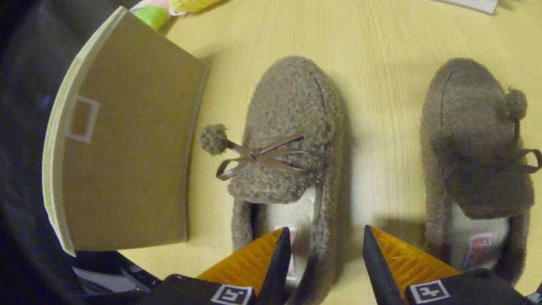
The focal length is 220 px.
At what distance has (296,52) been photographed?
246mm

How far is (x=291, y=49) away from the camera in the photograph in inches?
9.85

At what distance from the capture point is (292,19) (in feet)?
0.89

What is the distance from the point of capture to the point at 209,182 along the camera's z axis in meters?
0.25

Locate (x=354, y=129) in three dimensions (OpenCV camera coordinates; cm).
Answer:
(7.5, -2.4, 19.3)

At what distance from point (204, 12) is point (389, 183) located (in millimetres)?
502

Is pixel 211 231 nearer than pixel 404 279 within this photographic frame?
No

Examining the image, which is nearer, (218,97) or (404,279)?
(404,279)

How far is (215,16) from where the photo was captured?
1.166 feet

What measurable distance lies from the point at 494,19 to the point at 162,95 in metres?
0.47

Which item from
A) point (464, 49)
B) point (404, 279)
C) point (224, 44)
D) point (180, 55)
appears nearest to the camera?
point (404, 279)

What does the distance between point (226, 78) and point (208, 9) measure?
27.7 centimetres

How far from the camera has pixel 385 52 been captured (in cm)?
20.1

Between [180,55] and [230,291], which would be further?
[180,55]

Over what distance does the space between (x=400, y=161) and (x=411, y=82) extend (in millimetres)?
97

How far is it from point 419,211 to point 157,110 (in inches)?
11.64

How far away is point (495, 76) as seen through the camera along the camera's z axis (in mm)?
140

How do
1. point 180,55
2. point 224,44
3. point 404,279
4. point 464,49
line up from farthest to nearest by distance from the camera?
point 224,44 > point 180,55 > point 464,49 > point 404,279

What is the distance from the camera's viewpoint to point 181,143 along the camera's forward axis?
278 mm

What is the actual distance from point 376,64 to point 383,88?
0.04 meters

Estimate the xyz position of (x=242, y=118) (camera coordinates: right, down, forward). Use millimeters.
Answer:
(-33, -43, 248)

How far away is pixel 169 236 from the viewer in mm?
244

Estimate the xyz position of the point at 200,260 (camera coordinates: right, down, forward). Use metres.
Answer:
(-0.095, 0.147, 0.238)
